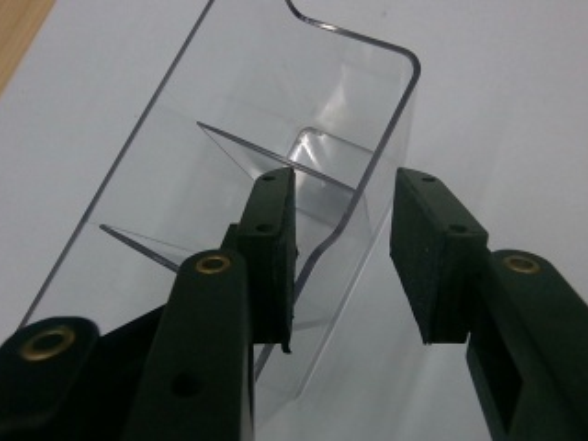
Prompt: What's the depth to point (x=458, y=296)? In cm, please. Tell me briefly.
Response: 7.8cm or so.

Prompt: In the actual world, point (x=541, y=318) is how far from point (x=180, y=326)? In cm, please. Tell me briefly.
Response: My estimate is 5.6cm.

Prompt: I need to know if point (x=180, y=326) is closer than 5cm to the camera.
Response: nope

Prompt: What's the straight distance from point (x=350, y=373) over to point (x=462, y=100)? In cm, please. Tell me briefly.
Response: That's roughly 14.4cm.

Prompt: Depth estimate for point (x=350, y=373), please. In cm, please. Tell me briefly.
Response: About 18.1cm.

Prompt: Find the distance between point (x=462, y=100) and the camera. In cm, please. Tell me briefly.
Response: About 19.6cm.

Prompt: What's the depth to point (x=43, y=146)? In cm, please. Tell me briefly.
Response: 25.2cm or so.

